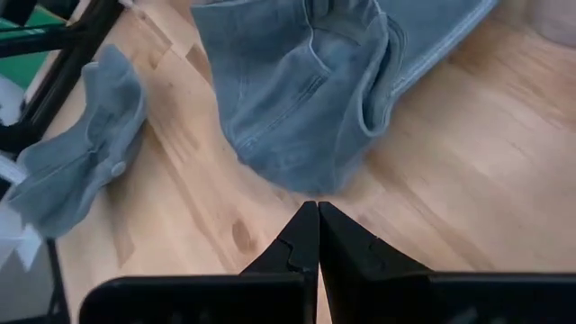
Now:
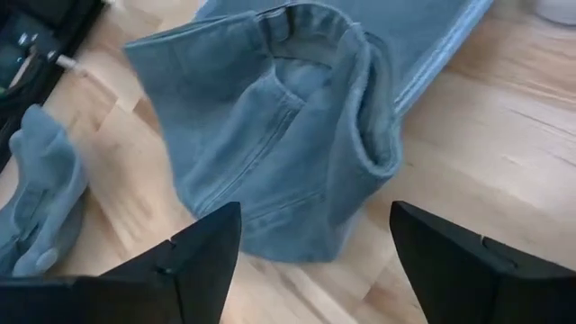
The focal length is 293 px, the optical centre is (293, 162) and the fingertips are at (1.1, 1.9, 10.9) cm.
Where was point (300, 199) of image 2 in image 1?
[316, 148]
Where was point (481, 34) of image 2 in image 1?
[484, 35]
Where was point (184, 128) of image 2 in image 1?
[233, 80]
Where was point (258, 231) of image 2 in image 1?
[283, 168]
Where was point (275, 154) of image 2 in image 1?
[303, 110]
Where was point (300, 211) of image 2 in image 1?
[315, 156]
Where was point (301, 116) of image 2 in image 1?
[327, 83]
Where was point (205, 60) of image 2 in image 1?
[257, 25]
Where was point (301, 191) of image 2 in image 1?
[318, 142]
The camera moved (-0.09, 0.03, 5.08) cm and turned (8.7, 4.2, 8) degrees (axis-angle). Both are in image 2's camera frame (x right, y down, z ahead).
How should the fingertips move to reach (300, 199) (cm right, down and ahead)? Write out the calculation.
Same point in image 1: (316, 148)
Lens distortion: small
With the camera's turn undone = (316, 148) rotated by (-8.7, -4.2, -8) degrees = (295, 191)
Parallax in y = 191 - 199 = -8 px, too small to triangulate
Estimated depth: about 16.1 cm
Right of the camera = (x - centre x) * depth / focal length = (300 - 293) * 16.1 / 293 = 0.4 cm
Down from the camera = (y - centre y) * depth / focal length = (199 - 162) * 16.1 / 293 = 2.0 cm
From the fingertips = (right, down, depth) - fingertips = (0.4, 2.0, 16.1) - (1.1, 1.9, 10.9) = (-0.7, 0.1, 5.2) cm
Between the fingers? no
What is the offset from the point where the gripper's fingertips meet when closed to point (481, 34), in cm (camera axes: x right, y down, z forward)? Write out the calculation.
Same point in image 1: (484, 35)
Lens distortion: small
With the camera's turn undone = (484, 35) rotated by (-8.7, -4.2, -8) degrees = (431, 68)
Parallax in x = 431 - 481 = -50 px
Pixels from centre = 431 - 293 = 138 px
Depth = (focal length * move right - pixels from centre * move ahead) / parallax = (293 * (-0.09) - 138 * 5.08) / (-50) = (-26.37 - 701.04) / (-50) = -727.41 / (-50) = 14.5 cm
Right of the camera = (x - centre x) * depth / focal length = (481 - 293) * 14.5 / 293 = 9.3 cm
Down from the camera = (y - centre y) * depth / focal length = (34 - 162) * 14.5 / 293 = -6.3 cm
From the fingertips = (right, down, depth) - fingertips = (9.3, -6.3, 14.5) - (1.1, 1.9, 10.9) = (8.2, -8.2, 3.6) cm
Between the fingers? no
